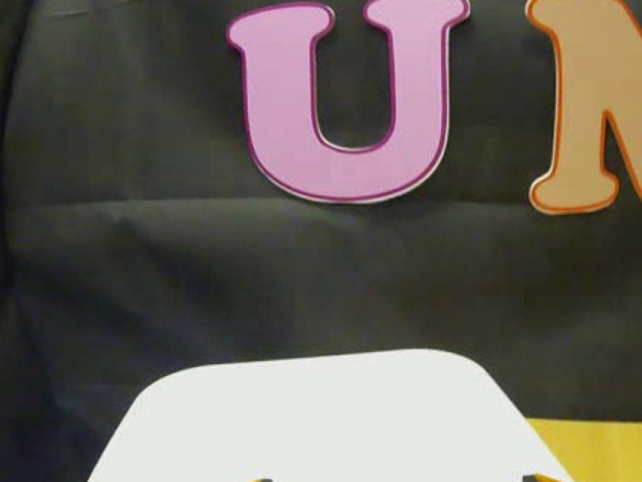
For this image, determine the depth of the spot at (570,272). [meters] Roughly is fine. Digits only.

0.52

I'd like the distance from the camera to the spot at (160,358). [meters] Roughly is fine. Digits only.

0.73

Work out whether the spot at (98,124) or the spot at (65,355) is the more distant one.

spot at (65,355)

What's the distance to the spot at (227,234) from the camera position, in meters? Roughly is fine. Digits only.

0.65

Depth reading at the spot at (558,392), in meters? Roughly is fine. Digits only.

0.57

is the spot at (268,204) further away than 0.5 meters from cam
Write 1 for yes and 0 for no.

1

